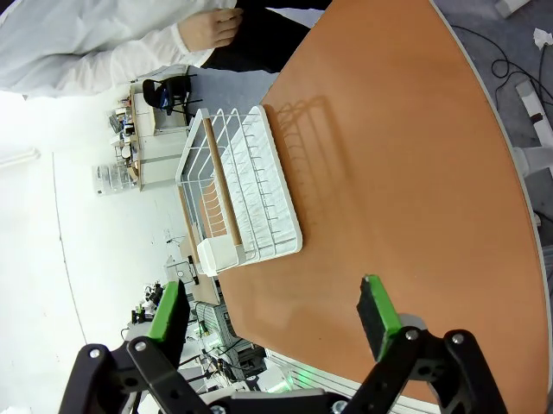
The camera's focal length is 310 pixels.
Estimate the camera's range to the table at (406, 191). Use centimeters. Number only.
36

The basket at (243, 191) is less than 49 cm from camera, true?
no

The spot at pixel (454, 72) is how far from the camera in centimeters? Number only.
26

